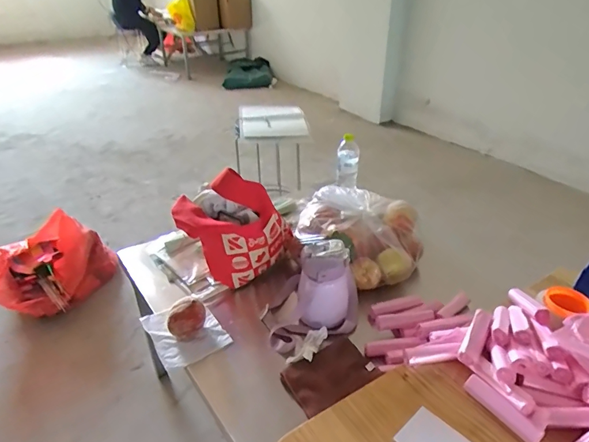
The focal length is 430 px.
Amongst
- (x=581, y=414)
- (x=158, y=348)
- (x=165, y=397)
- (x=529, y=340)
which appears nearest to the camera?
(x=581, y=414)

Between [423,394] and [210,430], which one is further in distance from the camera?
[210,430]

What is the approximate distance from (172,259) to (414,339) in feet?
2.15

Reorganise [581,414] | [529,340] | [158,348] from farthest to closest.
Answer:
[158,348], [529,340], [581,414]

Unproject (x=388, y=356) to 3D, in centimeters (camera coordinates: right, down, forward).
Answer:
(17.7, 25.4, 81.0)

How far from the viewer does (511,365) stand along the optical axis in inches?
26.63

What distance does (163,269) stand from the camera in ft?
3.68

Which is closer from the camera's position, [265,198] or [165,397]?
[265,198]

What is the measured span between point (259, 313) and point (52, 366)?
1.04m

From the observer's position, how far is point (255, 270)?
3.334 feet

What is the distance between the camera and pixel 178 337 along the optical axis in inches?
34.44

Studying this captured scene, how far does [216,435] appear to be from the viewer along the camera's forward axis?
1.16m

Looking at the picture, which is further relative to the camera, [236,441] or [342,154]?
[342,154]

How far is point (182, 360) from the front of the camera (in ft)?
2.82

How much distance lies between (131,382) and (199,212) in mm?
740

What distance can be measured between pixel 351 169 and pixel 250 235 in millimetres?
448

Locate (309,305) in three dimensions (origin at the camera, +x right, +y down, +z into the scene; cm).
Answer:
(3.0, 17.5, 89.2)

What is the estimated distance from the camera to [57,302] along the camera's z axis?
5.868ft

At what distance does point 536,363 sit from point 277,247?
1.840ft

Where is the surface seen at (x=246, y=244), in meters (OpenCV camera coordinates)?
(-0.106, 0.052, 0.950)

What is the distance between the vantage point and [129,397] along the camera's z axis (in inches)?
54.02

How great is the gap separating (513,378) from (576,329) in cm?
14.3

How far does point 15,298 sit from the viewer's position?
1.75 m
